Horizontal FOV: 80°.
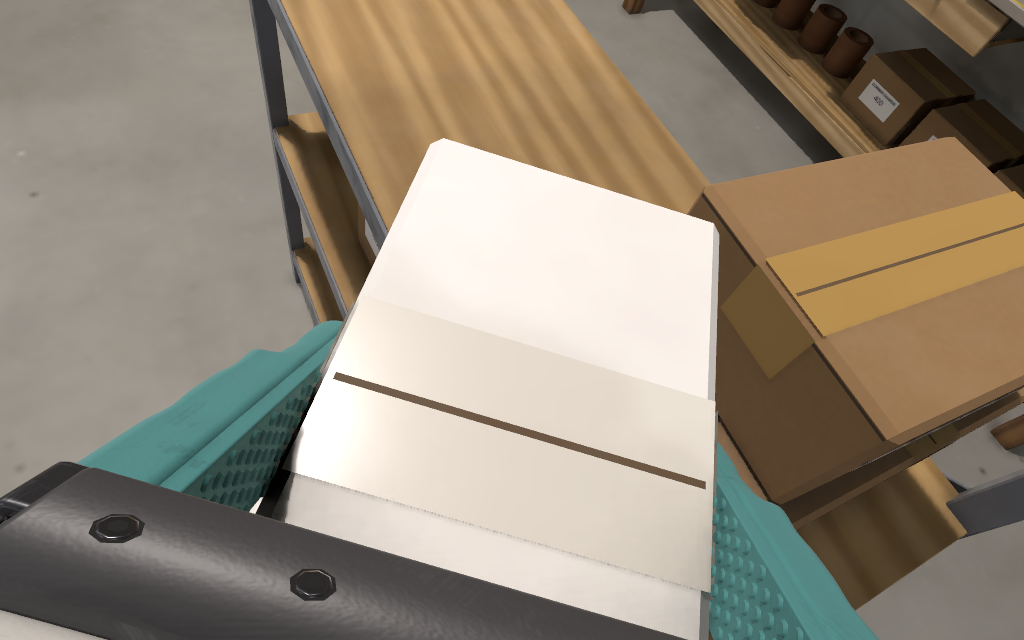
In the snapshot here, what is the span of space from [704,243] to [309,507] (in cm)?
13.8

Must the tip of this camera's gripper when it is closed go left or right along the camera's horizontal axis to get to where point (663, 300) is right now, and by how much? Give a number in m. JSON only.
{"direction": "right", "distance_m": 0.044}

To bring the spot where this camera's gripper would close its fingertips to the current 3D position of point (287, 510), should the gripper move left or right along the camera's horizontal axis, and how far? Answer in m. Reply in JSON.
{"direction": "left", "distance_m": 0.046}

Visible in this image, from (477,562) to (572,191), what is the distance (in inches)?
4.58

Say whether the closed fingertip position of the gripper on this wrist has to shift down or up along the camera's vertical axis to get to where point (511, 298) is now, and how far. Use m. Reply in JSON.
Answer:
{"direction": "up", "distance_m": 0.034}

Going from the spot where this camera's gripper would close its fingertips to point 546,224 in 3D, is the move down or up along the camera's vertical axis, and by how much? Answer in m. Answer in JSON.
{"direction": "up", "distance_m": 0.057}

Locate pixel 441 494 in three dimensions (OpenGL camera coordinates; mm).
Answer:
(-15, -38, -132)

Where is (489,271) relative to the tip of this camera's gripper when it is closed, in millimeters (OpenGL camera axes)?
(-6, 42, 15)

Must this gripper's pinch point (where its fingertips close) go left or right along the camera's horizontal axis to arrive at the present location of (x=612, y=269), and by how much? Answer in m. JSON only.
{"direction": "right", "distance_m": 0.029}

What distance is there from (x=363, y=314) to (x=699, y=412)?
9.0 cm

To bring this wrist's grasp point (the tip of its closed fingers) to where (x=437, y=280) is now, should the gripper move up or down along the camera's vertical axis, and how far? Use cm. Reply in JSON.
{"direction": "up", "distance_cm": 3.9}

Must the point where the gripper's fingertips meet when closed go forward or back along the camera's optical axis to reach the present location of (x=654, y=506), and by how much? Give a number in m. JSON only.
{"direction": "back", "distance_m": 0.044}

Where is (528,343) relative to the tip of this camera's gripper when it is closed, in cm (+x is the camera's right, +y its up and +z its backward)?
(0.4, 2.2, 2.5)

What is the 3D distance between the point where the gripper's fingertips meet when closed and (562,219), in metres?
0.061

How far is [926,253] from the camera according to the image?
0.336 metres

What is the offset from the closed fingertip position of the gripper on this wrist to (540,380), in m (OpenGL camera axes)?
(0.007, 0.013, 0.031)

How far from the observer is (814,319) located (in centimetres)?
29.2

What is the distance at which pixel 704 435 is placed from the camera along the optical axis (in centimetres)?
15.3

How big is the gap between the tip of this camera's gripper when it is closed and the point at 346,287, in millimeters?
943

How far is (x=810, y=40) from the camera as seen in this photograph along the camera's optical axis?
248.0 cm
